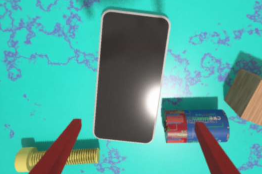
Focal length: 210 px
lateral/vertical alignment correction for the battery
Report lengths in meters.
0.044 right, then 0.050 down
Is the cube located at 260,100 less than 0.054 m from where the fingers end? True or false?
false
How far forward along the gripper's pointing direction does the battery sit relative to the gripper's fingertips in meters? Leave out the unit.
0.079
